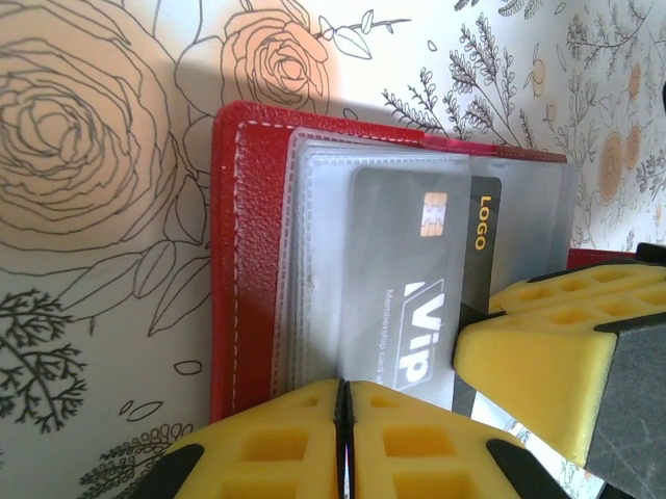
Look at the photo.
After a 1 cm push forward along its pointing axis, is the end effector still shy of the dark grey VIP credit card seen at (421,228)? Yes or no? Yes.
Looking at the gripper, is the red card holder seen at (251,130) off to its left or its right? Left.
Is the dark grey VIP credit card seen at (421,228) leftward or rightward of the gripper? Right.
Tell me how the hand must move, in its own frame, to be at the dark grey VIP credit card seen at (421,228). Right 1.9 cm / up 3.3 cm / forward 2.3 cm.
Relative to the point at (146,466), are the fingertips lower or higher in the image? Higher.
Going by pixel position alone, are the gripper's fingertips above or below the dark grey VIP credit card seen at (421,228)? Below.
